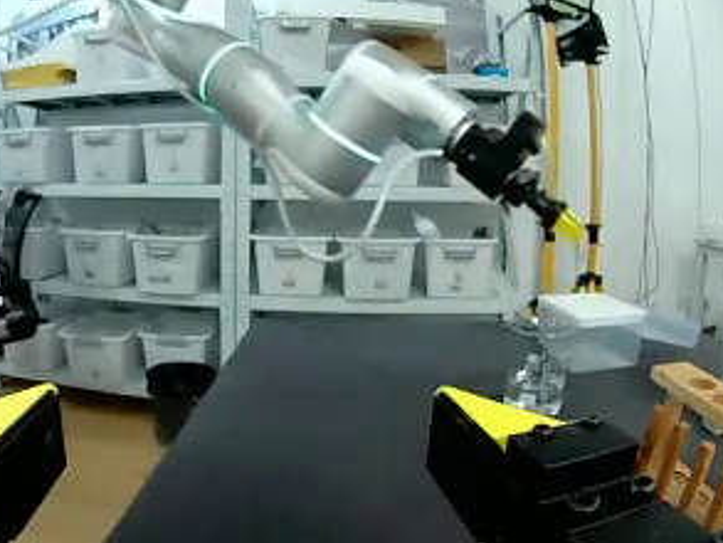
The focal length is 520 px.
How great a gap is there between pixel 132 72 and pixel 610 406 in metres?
2.006

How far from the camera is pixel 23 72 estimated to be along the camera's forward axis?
5.969ft

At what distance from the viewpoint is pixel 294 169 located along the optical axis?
0.610 metres

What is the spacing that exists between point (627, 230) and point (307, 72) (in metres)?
1.803

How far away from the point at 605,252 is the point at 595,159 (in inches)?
25.89

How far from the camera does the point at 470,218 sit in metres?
2.298

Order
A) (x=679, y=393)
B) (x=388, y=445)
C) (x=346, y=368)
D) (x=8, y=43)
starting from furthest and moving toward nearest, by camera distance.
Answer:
1. (x=8, y=43)
2. (x=346, y=368)
3. (x=388, y=445)
4. (x=679, y=393)

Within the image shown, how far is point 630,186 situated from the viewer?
7.998ft

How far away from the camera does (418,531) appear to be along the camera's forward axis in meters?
0.294

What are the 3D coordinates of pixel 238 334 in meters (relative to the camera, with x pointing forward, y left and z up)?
(1.966, 0.469, -0.247)

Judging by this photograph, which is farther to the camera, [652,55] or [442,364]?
[652,55]

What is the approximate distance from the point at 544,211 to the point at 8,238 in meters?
1.703

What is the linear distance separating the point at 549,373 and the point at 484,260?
1533 mm

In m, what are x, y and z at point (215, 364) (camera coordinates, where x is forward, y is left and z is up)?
(2.048, 0.581, -0.385)

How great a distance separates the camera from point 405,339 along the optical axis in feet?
2.358

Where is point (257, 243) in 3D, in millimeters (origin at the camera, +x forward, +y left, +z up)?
(1892, 381, 104)

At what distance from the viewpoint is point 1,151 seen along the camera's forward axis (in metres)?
1.767

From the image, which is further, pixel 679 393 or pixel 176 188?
pixel 176 188

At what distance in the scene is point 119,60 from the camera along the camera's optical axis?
179.6 centimetres

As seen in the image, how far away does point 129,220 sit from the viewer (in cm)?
221.4

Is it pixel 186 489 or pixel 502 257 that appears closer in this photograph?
pixel 186 489

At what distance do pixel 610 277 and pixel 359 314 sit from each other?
1357mm

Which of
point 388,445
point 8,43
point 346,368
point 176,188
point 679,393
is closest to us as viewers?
point 679,393
